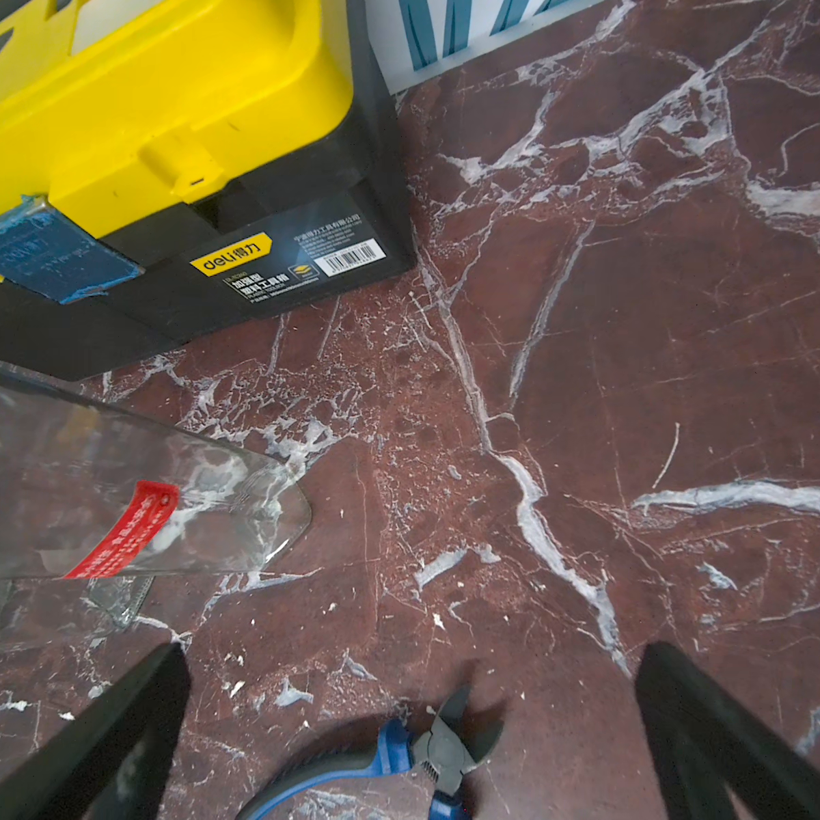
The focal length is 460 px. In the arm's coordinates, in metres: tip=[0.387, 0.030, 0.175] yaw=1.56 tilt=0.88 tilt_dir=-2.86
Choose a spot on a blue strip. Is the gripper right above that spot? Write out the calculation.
Blue strip: at (427, 49)
Going straight down, the gripper lands at: (516, 624)
Offset right in the picture ≈ -0.039 m
Offset up in the picture ≈ 0.411 m
Picture right, in the arm's axes = (cos(yaw), sin(yaw)) = (cos(1.56), sin(1.56)) = (0.011, 1.000)
Picture up, in the arm's axes = (-sin(yaw), cos(yaw)) = (-1.000, 0.011)
Move = offset right × picture right + offset up × picture up = -0.039 × (0.011, 1.000) + 0.411 × (-1.000, 0.011) = (-0.411, -0.034) m
Goal = tip + move = (0.387, 0.030) + (-0.411, -0.034) = (-0.024, -0.004) m
Length of the move = √((-0.411)² + (-0.034)²) = 0.412 m
Lined up (within 0.02 m)? 0.412 ≥ 0.02, so no
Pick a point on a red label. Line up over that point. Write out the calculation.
Red label: at (154, 505)
Going straight down, the gripper lands at: (516, 624)
Offset right in the picture ≈ -0.125 m
Offset up in the picture ≈ 0.044 m
Picture right, in the arm's axes = (cos(yaw), sin(yaw)) = (cos(1.56), sin(1.56)) = (0.011, 1.000)
Picture up, in the arm's axes = (-sin(yaw), cos(yaw)) = (-1.000, 0.011)
Move = offset right × picture right + offset up × picture up = -0.125 × (0.011, 1.000) + 0.044 × (-1.000, 0.011) = (-0.045, -0.125) m
Goal = tip + move = (0.387, 0.030) + (-0.045, -0.125) = (0.342, -0.095) m
Length of the move = √((-0.045)² + (-0.125)²) = 0.133 m
Lined up already (within 0.02 m)? 0.133 ≥ 0.02, so no
